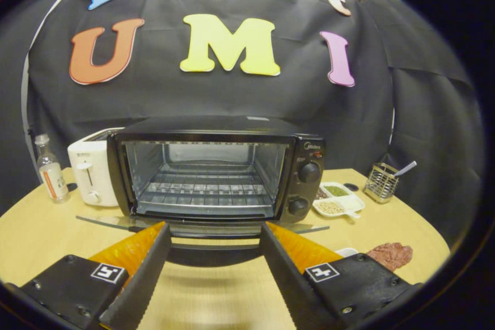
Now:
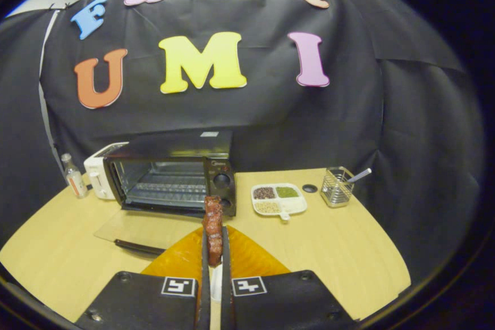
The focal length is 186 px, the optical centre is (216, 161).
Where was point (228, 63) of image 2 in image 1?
[262, 49]
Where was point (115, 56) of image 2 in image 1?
[127, 25]
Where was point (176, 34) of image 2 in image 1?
[204, 12]
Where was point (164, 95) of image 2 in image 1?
[183, 74]
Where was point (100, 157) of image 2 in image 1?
[96, 141]
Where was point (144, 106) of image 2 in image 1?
[155, 85]
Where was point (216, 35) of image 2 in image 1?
[250, 20]
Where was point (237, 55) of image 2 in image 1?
[270, 43]
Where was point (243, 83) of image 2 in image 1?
[276, 72]
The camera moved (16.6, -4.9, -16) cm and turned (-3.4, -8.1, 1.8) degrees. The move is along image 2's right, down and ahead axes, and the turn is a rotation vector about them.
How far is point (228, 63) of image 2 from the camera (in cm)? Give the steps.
In image 1: (262, 49)
Lens distortion: too large to triangulate
Estimated depth ≈ 62.5 cm
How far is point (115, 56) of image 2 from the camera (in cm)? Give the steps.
In image 1: (127, 25)
Lens distortion: too large to triangulate
Estimated depth ≈ 60.1 cm
